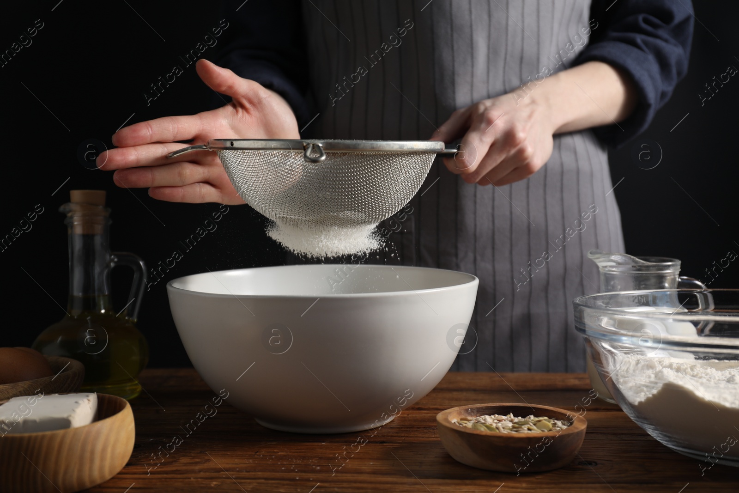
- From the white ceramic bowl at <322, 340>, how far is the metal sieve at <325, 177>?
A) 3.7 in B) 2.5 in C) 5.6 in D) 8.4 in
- D) 8.4 in
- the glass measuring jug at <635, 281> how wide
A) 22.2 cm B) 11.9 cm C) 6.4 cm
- B) 11.9 cm
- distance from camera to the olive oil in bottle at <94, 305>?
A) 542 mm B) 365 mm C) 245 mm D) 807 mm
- D) 807 mm
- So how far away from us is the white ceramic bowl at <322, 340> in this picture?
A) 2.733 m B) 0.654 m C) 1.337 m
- B) 0.654 m
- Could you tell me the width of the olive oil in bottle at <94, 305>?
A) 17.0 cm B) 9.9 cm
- B) 9.9 cm
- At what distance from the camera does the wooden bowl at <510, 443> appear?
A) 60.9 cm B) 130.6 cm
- A) 60.9 cm
